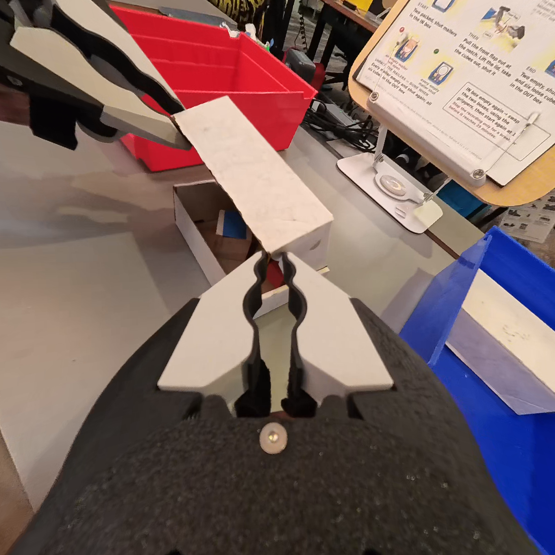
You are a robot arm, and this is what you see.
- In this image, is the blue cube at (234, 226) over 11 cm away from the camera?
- Yes.
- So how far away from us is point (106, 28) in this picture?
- Approximately 15.4 cm.
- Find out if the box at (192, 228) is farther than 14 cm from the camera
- Yes.
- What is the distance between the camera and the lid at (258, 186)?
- Approximately 16.1 cm.
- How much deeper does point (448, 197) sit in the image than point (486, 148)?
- Approximately 141.6 cm.
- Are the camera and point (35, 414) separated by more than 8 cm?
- Yes.
